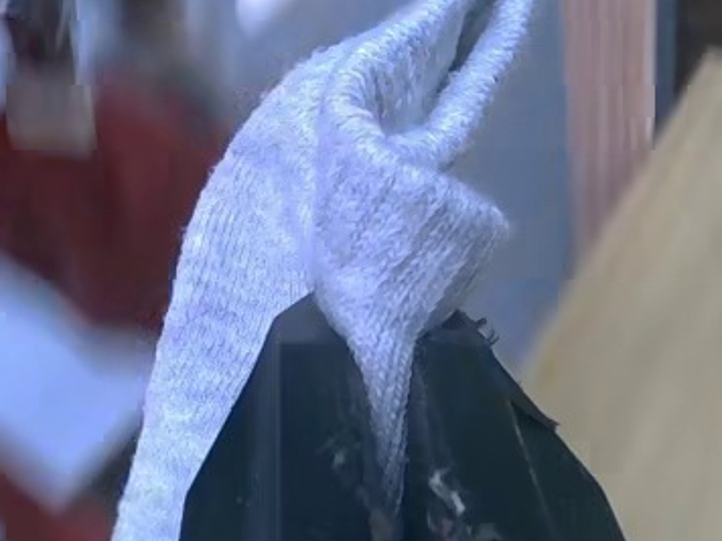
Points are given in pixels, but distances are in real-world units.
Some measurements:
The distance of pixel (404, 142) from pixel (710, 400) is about 0.291 meters.
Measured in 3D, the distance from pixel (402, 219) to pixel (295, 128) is 0.032 meters.
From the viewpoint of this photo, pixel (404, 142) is 0.078 meters away.
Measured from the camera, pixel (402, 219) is 0.074 meters away.
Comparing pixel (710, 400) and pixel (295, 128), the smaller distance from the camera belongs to pixel (295, 128).
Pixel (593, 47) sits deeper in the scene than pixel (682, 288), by 0.072 meters.
